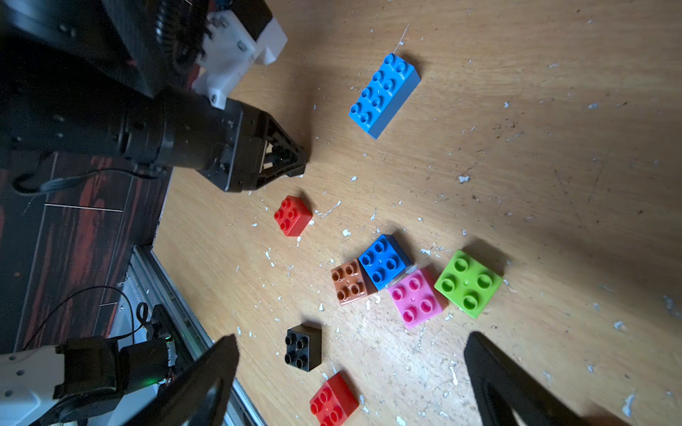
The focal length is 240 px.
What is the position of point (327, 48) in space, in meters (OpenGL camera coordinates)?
(-0.021, 0.182, -0.287)

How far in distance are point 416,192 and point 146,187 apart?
2.093ft

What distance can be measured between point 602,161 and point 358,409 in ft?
0.829

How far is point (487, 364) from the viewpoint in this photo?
0.084 meters

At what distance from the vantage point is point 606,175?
14.3cm

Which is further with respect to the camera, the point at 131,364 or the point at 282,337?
the point at 131,364

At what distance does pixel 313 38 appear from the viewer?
303mm

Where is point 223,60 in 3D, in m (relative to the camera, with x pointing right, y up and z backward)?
(-0.092, 0.106, -0.180)

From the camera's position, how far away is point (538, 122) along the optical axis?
0.164m

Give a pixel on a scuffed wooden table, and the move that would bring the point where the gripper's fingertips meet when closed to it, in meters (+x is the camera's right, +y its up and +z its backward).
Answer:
[553,147], offset (0.137, 0.090, -0.063)

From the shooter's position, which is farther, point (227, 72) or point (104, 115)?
point (227, 72)

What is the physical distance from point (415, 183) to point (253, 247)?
23.2 centimetres

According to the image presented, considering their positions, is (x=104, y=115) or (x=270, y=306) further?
(x=270, y=306)

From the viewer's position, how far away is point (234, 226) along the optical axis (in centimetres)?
35.8

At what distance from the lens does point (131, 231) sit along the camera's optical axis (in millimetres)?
572

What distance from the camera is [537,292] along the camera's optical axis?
15.5cm

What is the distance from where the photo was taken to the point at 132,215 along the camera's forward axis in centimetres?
56.1

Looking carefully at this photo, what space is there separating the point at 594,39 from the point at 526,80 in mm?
38
